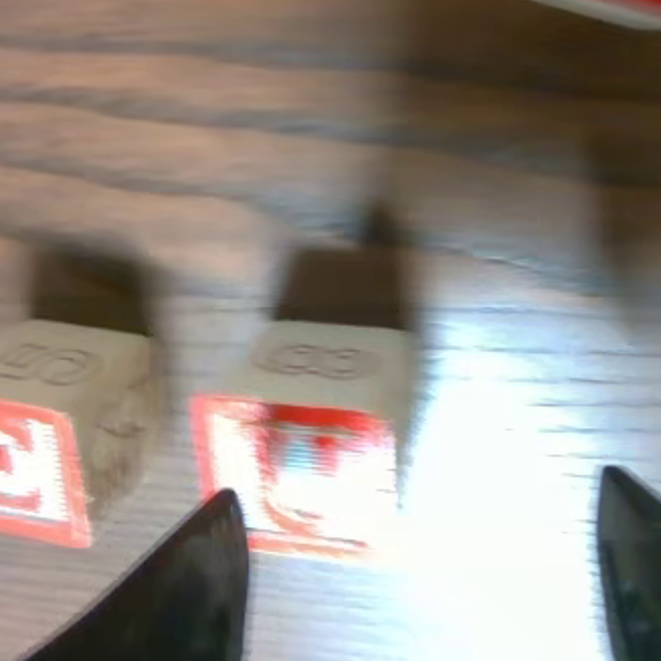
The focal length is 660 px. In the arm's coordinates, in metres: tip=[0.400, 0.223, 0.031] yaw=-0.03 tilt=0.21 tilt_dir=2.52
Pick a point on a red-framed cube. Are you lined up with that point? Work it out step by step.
Red-framed cube: pixel (302, 417)
Where the gripper would land: (435, 411)
Gap right in the picture: about -0.017 m
Gap up in the picture: about 0.012 m
Picture right, in the arm's axes = (cos(yaw), sin(yaw)) = (cos(-0.03), sin(-0.03)) = (1.000, -0.030)
Picture up, in the arm's axes = (-sin(yaw), cos(yaw)) = (0.030, 1.000)
Move = gap right * picture right + gap up * picture up = -0.017 * (1.000, -0.030) + 0.012 * (0.030, 1.000) = (-0.017, 0.013) m
Target = tip + move = (0.400, 0.223) + (-0.017, 0.013) = (0.383, 0.236) m
Distance to move = sqrt((-0.017)^2 + 0.013^2) = 0.021 m
Lined up (within 0.02 m)? 0.021 >= 0.02, so no
